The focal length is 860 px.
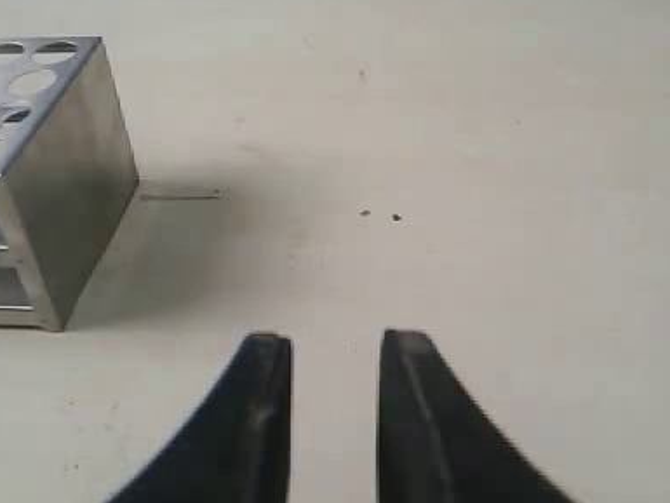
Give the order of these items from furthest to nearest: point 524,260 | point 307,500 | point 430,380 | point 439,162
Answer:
1. point 439,162
2. point 524,260
3. point 307,500
4. point 430,380

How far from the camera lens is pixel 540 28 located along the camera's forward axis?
1.793 ft

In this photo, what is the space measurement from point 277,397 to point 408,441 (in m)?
0.016

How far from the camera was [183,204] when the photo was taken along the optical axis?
0.440 m

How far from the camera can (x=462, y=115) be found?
478mm

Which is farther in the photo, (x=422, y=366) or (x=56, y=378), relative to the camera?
(x=56, y=378)

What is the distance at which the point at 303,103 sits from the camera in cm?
50.3

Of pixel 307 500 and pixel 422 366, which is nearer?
pixel 422 366

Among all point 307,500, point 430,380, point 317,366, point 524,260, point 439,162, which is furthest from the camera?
point 439,162

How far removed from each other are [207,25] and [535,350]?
359 mm

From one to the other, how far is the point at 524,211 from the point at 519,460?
1.098ft

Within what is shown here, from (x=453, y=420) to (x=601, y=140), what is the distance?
1.269 ft

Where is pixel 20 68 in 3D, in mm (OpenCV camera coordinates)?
(-142, -82, 382)

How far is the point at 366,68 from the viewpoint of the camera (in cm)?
52.8

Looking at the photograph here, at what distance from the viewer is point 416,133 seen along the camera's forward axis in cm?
46.9

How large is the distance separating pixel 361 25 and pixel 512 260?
25.2 centimetres

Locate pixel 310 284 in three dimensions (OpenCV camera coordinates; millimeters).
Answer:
(-11, 15, 388)

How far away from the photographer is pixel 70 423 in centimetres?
34.3

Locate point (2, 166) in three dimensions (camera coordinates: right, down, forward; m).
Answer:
(-0.126, -0.033, 0.327)

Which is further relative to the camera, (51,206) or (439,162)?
(439,162)

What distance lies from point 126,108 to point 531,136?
0.243 metres

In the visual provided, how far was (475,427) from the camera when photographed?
9.3cm

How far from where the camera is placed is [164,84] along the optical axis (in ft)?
1.760
